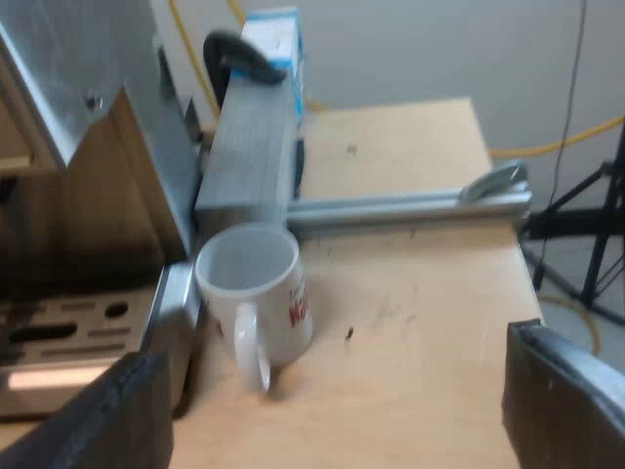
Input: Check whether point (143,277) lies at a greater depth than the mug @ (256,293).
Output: Yes
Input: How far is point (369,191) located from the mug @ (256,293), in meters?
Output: ~0.272 m
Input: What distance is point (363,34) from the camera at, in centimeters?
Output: ~126.3 cm
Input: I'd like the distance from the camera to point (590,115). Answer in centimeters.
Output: ~134.5 cm
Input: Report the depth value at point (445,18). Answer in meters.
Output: ~1.228 m
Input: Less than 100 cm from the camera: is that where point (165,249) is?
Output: Yes
